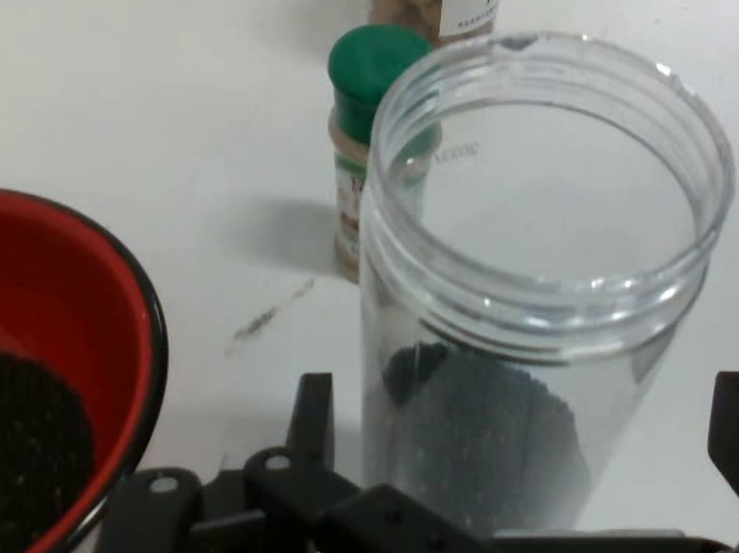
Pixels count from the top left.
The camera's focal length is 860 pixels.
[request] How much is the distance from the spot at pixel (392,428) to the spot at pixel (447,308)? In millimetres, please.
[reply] Approximately 57 mm
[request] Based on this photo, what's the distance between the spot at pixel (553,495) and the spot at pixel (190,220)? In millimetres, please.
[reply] Approximately 225 mm
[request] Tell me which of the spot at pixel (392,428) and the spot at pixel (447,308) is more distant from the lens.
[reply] The spot at pixel (392,428)
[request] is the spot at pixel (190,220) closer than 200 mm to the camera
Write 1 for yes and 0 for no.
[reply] 0
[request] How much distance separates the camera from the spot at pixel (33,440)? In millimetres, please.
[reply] Approximately 296 mm
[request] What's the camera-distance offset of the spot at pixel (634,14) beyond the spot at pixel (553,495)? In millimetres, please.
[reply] Approximately 265 mm
